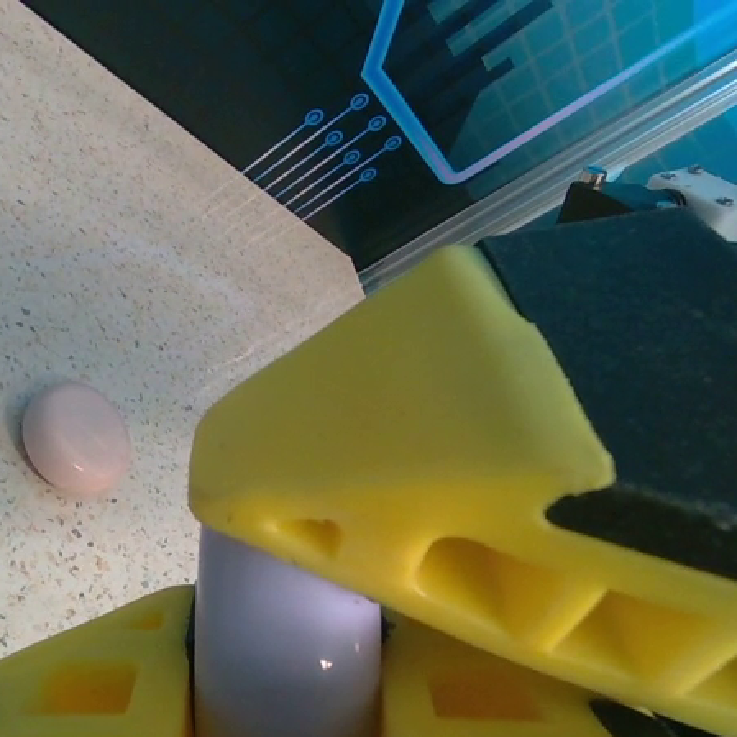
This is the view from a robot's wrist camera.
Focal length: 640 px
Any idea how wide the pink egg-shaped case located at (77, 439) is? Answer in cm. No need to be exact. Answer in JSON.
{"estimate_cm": 5}
